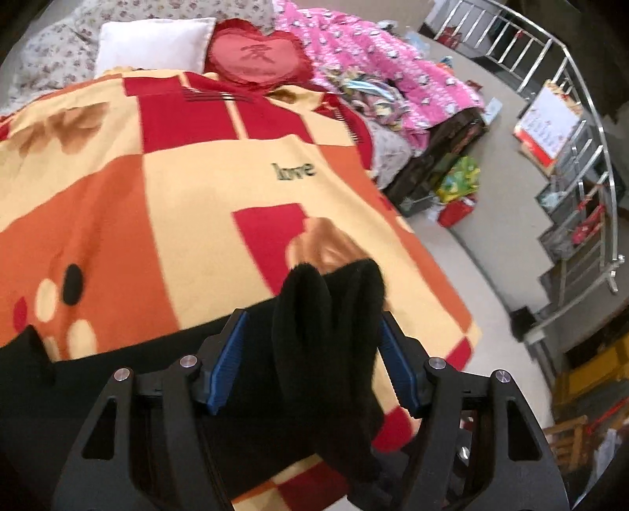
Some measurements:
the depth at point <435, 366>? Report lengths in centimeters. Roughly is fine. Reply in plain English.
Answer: Point <435, 366> appears at a camera distance of 7 cm.
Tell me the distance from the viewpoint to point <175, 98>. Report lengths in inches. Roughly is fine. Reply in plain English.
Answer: The distance from the camera to point <175, 98> is 9 in.
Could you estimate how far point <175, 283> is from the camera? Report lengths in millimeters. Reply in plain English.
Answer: Looking through the camera, point <175, 283> is about 175 mm away.
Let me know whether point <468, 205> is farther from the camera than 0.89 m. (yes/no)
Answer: yes
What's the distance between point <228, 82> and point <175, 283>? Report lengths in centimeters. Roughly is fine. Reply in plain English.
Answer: In the real scene, point <228, 82> and point <175, 283> are separated by 78 cm, point to point.
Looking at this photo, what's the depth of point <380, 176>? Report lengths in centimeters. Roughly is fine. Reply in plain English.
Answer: Point <380, 176> has a depth from the camera of 83 cm.
